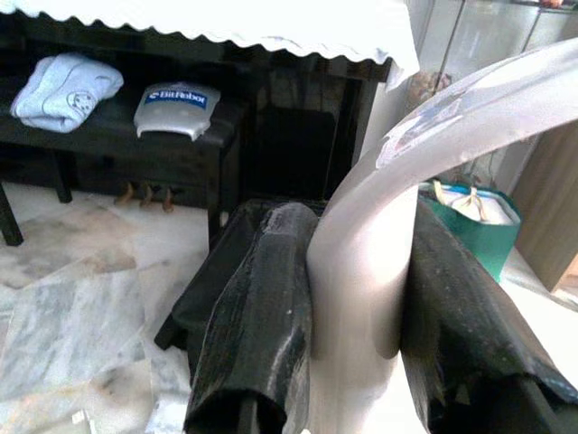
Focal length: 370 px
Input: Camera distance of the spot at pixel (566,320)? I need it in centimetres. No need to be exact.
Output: 108 cm
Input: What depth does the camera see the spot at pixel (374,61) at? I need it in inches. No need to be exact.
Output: 30 in
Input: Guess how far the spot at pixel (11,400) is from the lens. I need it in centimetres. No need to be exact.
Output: 74 cm
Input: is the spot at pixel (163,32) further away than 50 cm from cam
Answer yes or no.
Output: yes
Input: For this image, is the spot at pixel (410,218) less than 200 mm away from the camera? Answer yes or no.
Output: yes
